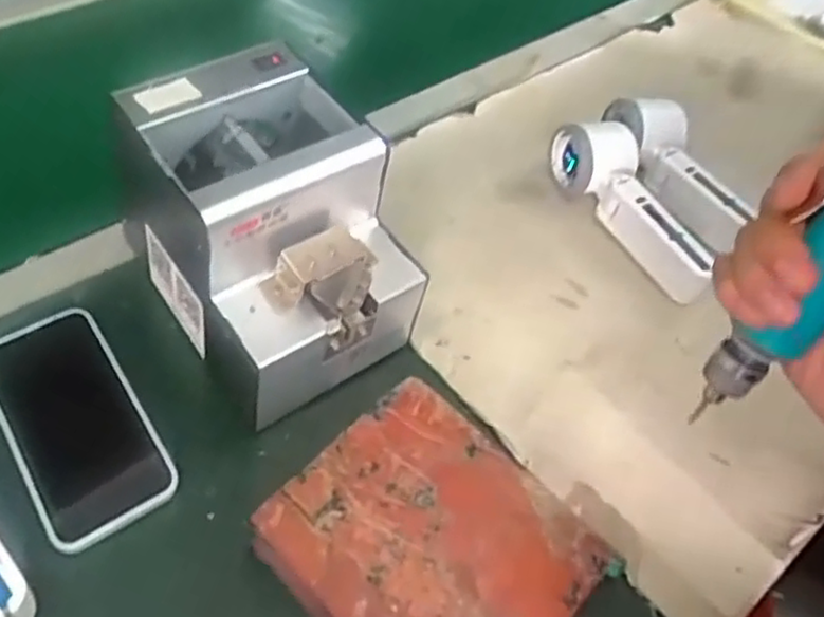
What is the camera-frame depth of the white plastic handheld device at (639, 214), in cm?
63.1
